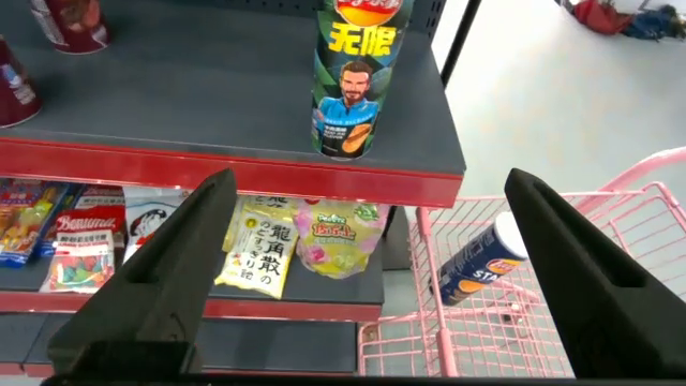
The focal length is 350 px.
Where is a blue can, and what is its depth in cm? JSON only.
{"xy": [491, 255], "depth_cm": 48.6}
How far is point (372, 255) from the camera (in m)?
0.753
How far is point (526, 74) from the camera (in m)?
2.195
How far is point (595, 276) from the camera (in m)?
0.080
